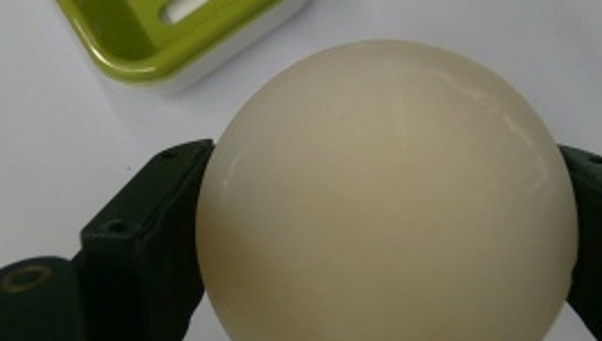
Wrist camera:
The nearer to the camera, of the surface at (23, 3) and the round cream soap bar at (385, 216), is the round cream soap bar at (385, 216).
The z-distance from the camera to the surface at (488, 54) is 195 millimeters.
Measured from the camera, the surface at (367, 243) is 76 millimeters away.
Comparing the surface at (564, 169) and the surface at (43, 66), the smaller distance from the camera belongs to the surface at (564, 169).
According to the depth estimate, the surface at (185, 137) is 211 millimeters from the camera.
